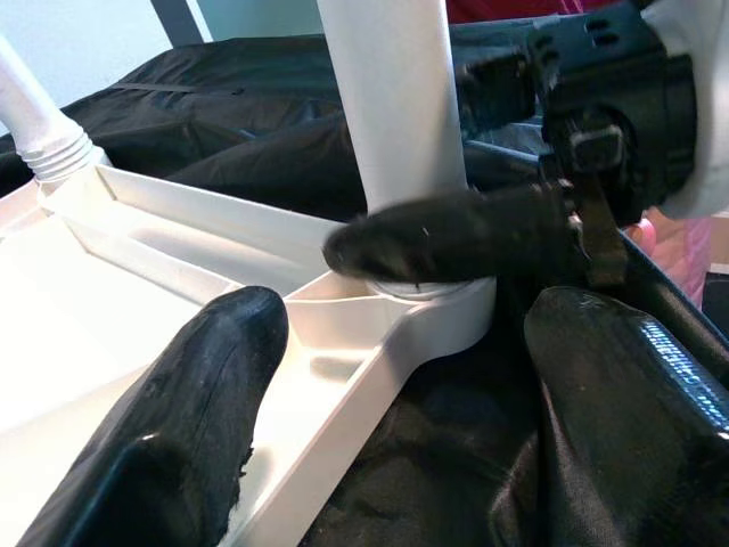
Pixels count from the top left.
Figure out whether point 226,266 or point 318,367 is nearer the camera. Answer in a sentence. Point 318,367 is closer.
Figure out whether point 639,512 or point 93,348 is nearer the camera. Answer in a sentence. Point 639,512 is closer.
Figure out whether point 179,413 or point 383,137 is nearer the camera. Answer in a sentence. Point 179,413 is closer.
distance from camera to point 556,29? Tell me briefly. Roughly 0.121 metres.
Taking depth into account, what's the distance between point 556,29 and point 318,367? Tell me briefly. Somewhere around 0.127 metres.
